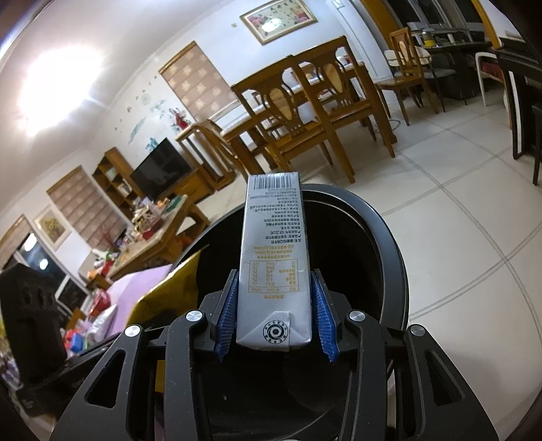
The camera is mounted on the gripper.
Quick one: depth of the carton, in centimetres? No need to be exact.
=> 12
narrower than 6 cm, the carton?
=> yes
